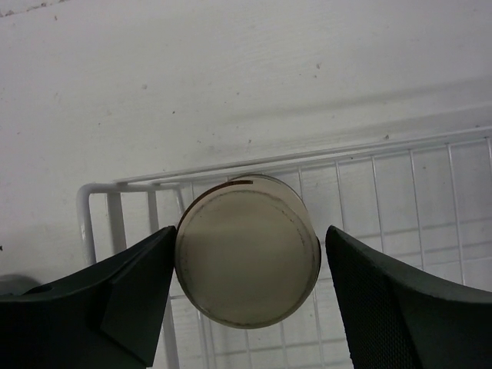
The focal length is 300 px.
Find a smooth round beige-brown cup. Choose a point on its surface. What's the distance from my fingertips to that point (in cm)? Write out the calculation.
Where the fingertips would meet: at (249, 225), depth ≈ 14.9 cm
Smooth round beige-brown cup: at (246, 261), depth ≈ 12.9 cm
Ahead = object depth − fingertip depth = 12.9 − 14.9 = -2.0 cm
Right of the fingertips ≈ -0.1 cm
Down from the fingertips ≈ 1.3 cm
Total distance = √(ahead² + right² + down²) = √((-2.0)² + (-0.1)² + 1.3²) = 2.4 cm
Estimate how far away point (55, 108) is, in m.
0.26
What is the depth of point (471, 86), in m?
0.25
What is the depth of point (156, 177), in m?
0.26
